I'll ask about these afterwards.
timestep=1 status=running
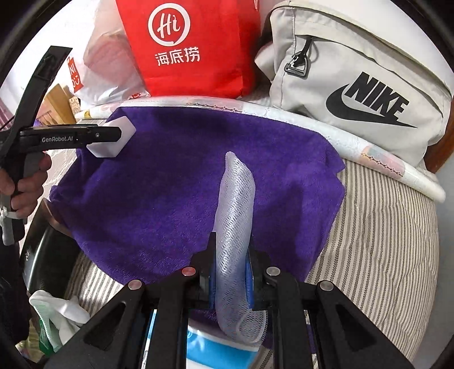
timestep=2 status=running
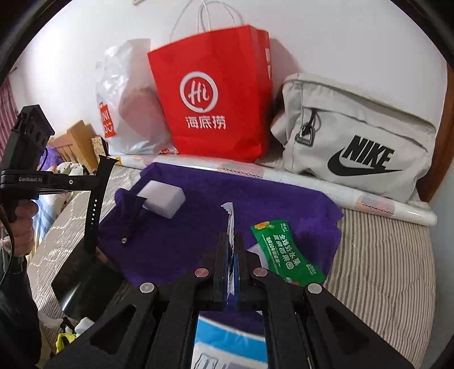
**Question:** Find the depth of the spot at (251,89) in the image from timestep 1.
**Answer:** 26.8 cm.

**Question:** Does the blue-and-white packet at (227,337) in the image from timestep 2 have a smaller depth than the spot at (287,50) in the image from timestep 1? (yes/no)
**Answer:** Yes.

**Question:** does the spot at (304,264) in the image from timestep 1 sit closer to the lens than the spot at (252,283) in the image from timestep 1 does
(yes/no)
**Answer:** No.

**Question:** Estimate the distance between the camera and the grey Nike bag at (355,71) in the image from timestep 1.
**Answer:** 13.0 cm.

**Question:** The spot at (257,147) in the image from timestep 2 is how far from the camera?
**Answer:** 33.3 cm.

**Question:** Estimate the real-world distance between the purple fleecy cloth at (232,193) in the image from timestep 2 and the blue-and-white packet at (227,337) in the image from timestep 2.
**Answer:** 21.8 cm.

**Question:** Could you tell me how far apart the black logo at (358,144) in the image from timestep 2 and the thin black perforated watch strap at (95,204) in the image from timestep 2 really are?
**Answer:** 38.1 cm.

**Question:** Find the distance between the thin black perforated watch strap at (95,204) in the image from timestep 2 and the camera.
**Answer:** 17.5 cm.

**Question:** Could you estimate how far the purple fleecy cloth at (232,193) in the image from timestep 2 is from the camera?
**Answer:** 29.2 cm.

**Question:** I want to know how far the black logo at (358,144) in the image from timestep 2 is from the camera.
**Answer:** 21.0 cm.

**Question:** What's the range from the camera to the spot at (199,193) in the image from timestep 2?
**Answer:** 31.2 cm.

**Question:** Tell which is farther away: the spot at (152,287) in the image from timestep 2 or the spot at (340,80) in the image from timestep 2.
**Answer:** The spot at (340,80) in the image from timestep 2.

